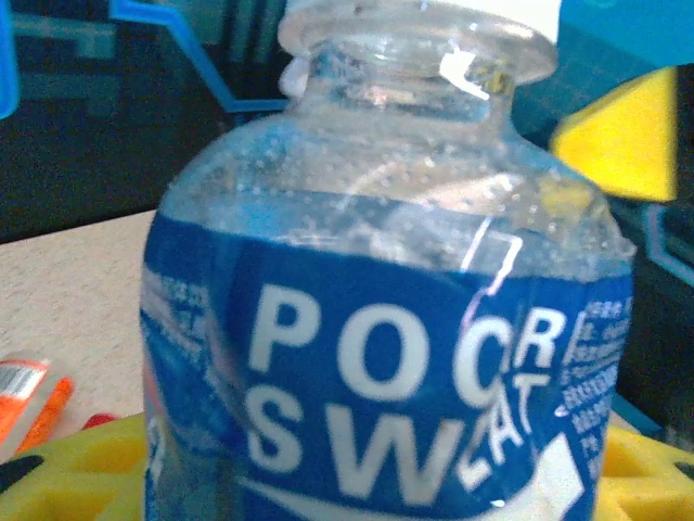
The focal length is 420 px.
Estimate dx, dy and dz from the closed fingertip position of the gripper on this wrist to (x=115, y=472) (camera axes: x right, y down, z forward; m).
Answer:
(-0.037, -0.002, -0.029)

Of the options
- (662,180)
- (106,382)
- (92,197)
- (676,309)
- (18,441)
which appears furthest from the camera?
(676,309)

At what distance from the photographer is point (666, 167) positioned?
0.603ft

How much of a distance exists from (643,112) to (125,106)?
1.628ft

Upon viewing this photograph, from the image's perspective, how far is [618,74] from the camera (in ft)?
1.852

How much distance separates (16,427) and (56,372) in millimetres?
46

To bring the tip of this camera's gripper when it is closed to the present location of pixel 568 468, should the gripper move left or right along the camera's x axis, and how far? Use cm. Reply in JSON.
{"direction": "right", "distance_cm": 2.8}

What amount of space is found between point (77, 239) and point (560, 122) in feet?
2.226

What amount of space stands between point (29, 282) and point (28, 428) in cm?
20.2

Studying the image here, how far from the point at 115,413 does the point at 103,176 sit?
0.289m

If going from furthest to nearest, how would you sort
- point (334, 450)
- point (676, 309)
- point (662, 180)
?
point (676, 309) > point (662, 180) > point (334, 450)

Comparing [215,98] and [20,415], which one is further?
[215,98]

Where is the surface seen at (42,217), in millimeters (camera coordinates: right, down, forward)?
(-352, -49, 484)

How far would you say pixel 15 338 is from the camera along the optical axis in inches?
15.35

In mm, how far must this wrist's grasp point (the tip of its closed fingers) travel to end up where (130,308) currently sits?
438

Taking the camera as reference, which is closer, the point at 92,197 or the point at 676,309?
the point at 92,197

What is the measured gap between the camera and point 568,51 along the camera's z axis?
589 mm

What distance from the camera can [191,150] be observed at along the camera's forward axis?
590 millimetres

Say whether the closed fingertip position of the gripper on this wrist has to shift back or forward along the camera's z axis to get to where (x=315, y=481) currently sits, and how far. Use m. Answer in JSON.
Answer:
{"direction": "back", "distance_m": 0.045}

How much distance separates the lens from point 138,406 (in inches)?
15.15

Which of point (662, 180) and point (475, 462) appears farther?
point (662, 180)

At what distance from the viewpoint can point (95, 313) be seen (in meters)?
0.441

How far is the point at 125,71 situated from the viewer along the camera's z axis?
0.453m

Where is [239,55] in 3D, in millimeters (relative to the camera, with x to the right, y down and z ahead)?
(-142, -268, 552)

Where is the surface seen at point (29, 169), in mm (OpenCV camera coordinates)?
(-335, -95, 440)

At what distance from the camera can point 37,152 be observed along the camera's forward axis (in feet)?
1.429

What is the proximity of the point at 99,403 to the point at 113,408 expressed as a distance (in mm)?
13
